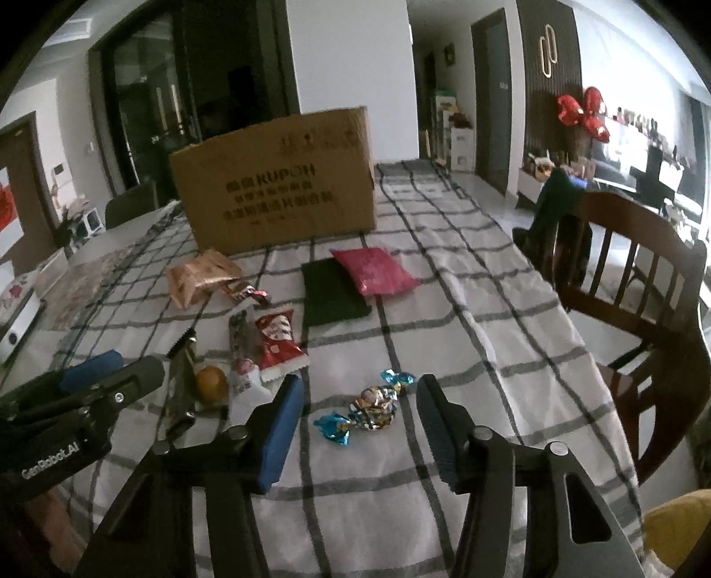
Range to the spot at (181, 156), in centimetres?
roughly 22.2 centimetres
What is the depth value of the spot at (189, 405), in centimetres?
roughly 14.5 centimetres
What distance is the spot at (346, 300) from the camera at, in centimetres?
roughly 21.7 centimetres
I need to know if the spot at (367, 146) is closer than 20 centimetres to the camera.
no
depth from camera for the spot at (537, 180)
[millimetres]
roughly 1634 millimetres
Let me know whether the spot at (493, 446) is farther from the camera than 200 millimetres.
no
